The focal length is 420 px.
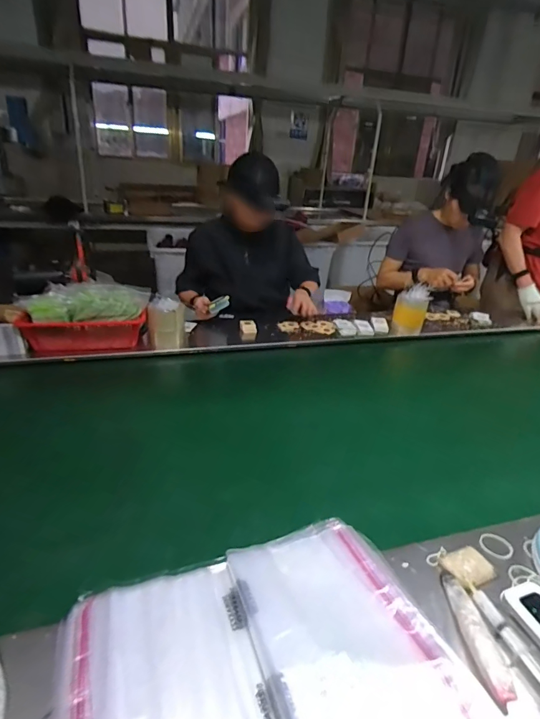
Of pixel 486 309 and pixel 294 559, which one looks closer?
pixel 294 559

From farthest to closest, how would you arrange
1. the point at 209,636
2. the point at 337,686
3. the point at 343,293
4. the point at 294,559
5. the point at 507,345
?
1. the point at 343,293
2. the point at 507,345
3. the point at 294,559
4. the point at 209,636
5. the point at 337,686

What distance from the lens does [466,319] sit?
1.656 m

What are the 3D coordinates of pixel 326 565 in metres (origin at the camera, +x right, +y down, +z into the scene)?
(0.079, 0.288, 0.582)

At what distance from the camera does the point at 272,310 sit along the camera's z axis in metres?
1.619

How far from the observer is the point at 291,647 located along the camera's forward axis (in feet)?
1.569

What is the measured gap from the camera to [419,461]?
795mm

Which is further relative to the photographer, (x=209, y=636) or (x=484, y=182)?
(x=484, y=182)

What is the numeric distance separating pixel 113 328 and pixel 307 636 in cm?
98.9

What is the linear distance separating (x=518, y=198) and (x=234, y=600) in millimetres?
1860

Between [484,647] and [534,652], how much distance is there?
6.2 cm

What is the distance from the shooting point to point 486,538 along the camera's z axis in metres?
0.669

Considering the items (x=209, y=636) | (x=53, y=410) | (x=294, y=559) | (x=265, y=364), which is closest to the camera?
(x=209, y=636)

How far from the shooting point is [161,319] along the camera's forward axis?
4.040ft

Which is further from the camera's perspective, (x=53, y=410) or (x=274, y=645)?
(x=53, y=410)

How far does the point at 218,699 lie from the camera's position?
0.441 metres

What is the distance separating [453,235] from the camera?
5.622 ft

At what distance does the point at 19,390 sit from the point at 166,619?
42.50 inches

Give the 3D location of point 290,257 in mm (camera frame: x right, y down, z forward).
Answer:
(77, -388, 1576)

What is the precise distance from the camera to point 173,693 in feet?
1.450

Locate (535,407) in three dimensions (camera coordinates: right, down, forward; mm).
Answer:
(811, 145, 1271)

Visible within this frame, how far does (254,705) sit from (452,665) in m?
0.223

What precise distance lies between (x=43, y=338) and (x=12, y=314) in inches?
8.98
